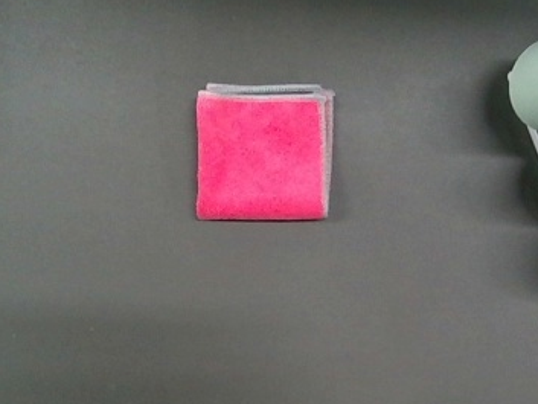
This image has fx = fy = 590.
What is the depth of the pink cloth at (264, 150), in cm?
53.2
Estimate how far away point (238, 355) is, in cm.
58.5
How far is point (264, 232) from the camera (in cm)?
56.4
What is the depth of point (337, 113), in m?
0.544
